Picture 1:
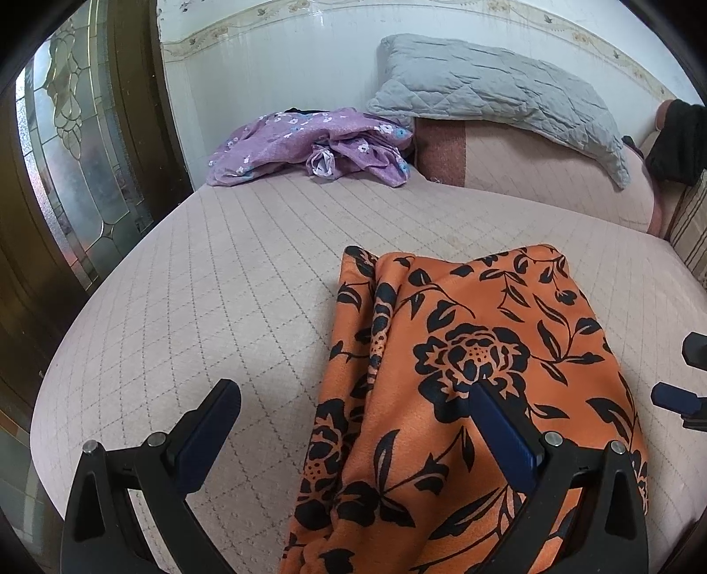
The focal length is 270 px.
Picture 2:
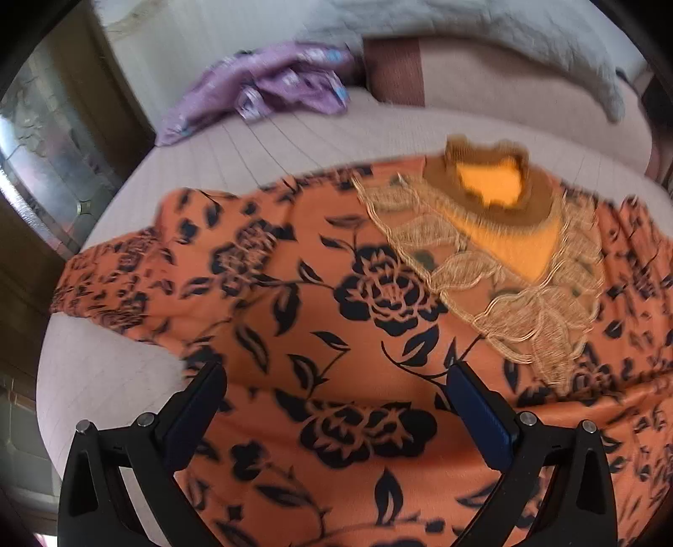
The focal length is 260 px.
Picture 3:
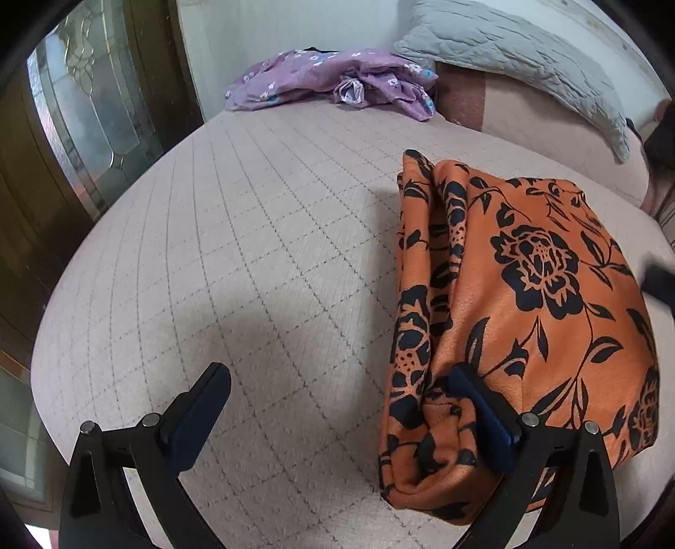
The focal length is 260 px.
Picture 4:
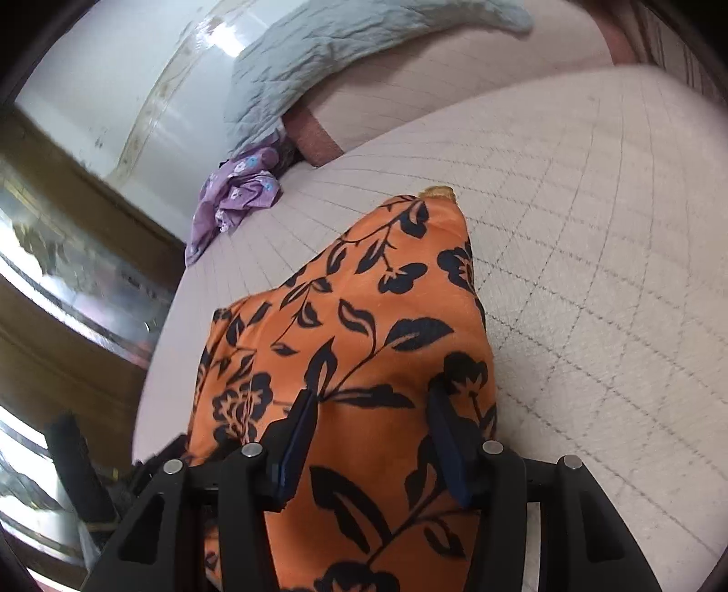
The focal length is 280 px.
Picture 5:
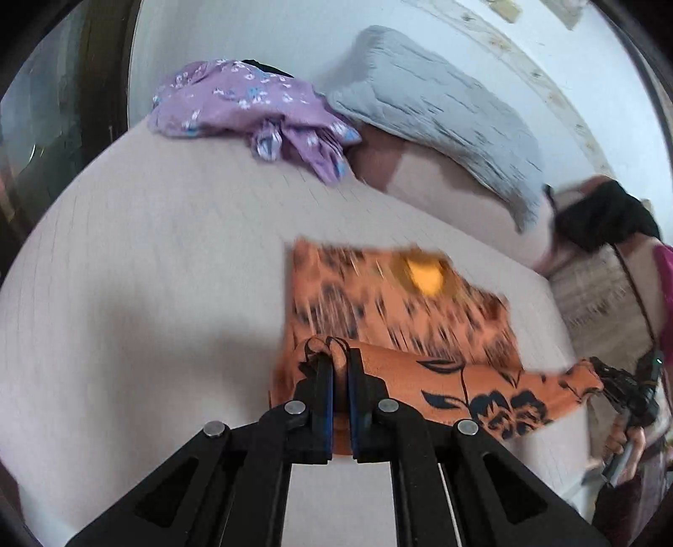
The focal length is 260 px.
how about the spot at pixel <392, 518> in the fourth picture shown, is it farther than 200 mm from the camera no
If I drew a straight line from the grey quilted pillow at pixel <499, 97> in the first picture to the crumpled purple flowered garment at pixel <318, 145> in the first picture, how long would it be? I'd say 361 mm.
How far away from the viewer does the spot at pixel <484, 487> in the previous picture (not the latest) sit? It's 64 mm away.
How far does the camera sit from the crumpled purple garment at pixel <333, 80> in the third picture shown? 368 mm.
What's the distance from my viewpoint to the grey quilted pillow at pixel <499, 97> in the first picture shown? 336 mm from the camera.
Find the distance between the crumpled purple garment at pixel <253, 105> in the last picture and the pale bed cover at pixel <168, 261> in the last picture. Around 310 mm, point to point.
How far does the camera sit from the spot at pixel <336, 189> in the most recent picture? Maybe 505 mm.
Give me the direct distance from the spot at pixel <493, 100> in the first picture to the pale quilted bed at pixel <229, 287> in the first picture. Best guess: 539 mm.
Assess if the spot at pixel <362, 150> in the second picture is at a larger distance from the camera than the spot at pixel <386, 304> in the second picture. yes
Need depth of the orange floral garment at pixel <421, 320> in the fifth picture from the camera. The orange floral garment at pixel <421, 320> in the fifth picture sits about 349 mm away.
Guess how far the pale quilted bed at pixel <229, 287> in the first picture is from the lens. 281 mm, roughly.
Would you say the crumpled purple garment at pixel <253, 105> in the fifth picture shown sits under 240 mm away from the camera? no
